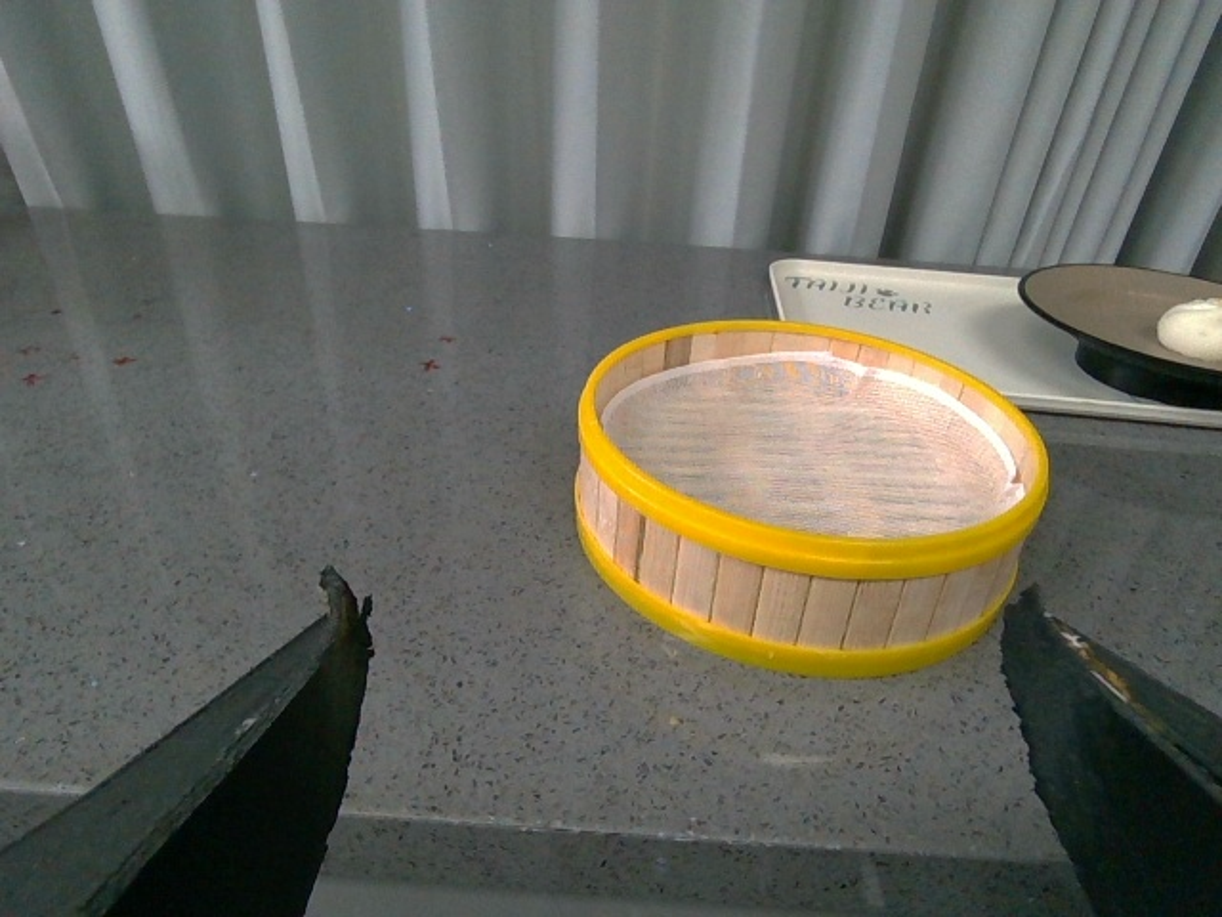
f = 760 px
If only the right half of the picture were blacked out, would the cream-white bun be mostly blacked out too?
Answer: Yes.
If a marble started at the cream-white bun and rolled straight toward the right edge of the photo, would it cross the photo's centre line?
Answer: No.
